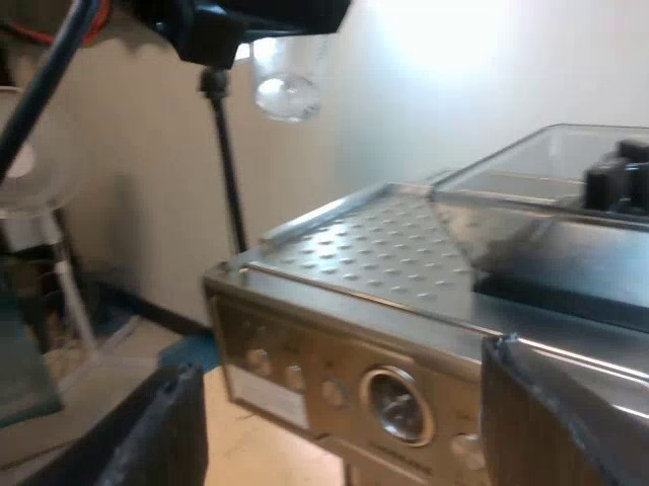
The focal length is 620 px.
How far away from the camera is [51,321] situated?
2713mm

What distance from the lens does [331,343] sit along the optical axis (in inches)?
13.00

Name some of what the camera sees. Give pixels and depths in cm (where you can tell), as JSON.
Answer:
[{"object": "hopper", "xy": [547, 192], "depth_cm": 37.9}, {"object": "white fan", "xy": [21, 152]}, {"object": "glass", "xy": [289, 76]}, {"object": "black stand pole", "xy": [229, 163], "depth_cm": 128.7}]

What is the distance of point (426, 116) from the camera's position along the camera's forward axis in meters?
1.287

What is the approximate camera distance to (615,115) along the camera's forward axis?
105.6 centimetres

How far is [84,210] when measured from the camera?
8.622ft

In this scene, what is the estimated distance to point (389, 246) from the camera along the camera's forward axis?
401mm

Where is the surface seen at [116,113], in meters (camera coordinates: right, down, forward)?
(-0.761, -0.494, 2.186)

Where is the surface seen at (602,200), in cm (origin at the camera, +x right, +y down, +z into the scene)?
(13.2, -2.6, 30.7)

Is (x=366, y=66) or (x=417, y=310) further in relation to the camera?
(x=366, y=66)

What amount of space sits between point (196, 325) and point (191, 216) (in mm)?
527

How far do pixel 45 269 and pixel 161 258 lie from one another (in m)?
0.578

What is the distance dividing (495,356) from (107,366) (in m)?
2.524

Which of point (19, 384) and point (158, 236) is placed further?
point (158, 236)

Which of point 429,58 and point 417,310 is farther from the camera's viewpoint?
point 429,58

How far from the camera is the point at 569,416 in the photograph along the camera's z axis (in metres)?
0.085

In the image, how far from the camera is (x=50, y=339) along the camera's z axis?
263.3 centimetres

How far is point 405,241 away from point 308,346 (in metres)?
0.107
